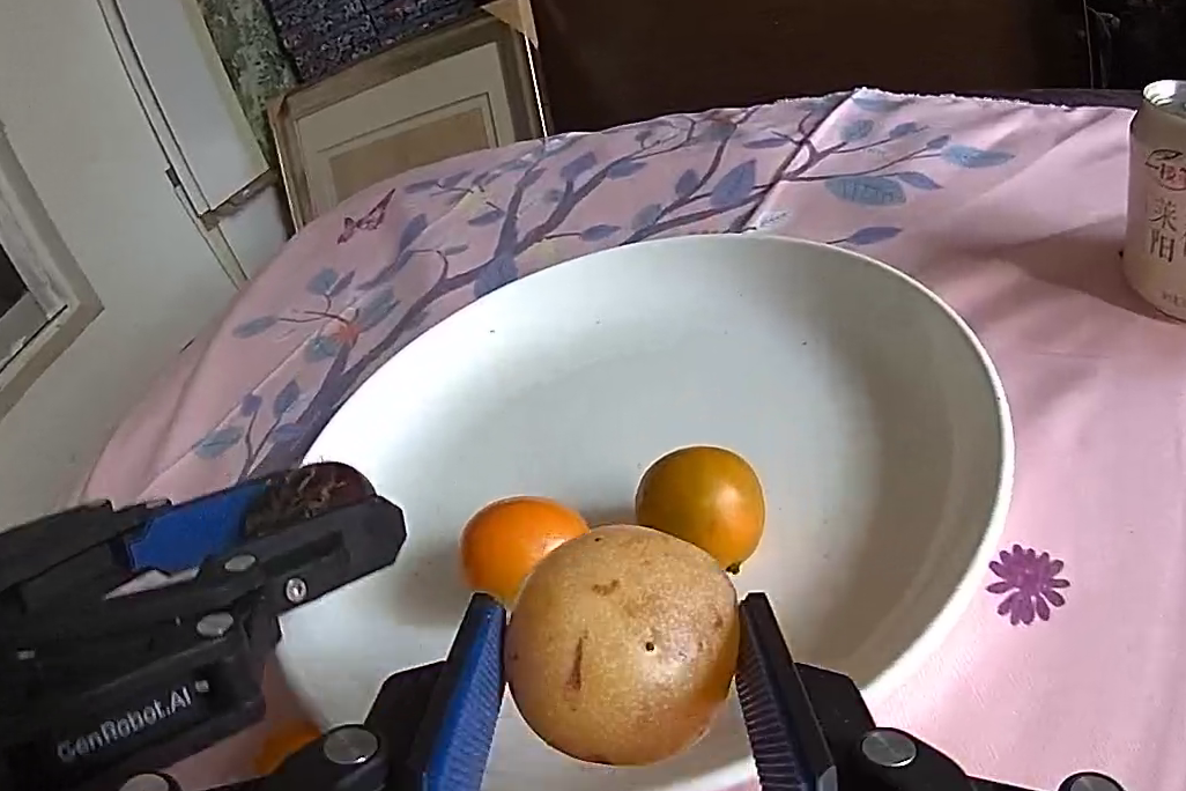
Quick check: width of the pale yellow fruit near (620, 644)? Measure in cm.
3.7 centimetres.

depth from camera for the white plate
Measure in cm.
26.9 centimetres.

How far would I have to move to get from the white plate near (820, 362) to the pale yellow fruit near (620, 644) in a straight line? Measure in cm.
19.1 centimetres.

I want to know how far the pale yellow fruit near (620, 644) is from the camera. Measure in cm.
10.4 centimetres.

